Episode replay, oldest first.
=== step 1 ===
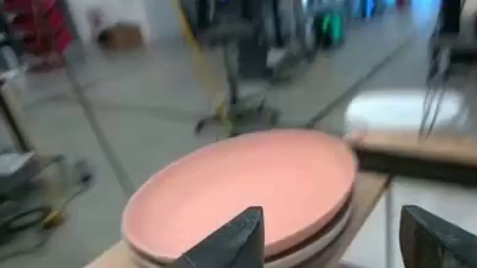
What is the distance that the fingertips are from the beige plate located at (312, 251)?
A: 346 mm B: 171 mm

B

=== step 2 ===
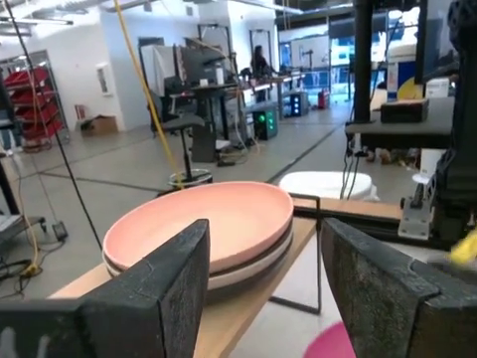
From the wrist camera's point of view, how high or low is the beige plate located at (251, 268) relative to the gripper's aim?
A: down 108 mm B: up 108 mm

A

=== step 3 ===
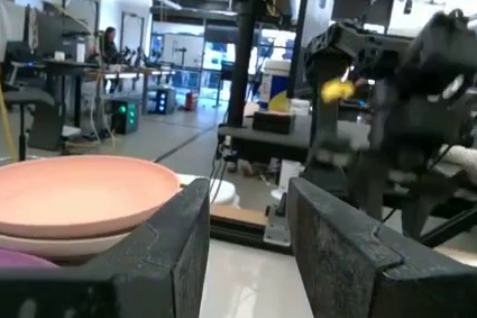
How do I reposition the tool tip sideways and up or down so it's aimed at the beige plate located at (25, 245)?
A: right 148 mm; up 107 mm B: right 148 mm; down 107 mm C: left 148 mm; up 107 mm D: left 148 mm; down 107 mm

D

